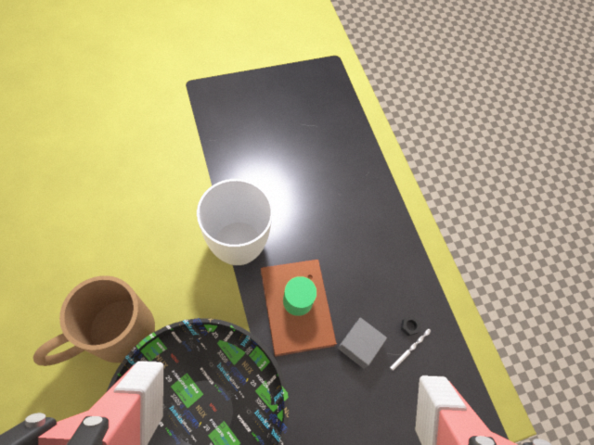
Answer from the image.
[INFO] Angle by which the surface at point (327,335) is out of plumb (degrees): 90
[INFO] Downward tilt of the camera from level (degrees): 65
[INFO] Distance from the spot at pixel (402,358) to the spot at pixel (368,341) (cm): 5
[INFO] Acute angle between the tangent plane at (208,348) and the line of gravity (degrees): 49
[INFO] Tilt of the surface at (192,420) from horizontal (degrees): 0
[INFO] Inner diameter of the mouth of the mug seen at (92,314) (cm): 6
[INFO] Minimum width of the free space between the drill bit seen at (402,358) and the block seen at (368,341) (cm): 2
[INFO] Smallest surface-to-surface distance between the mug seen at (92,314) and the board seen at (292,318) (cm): 13
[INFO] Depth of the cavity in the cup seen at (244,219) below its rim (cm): 9
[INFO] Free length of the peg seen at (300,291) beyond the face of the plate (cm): 4
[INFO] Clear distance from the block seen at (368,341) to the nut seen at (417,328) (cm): 3
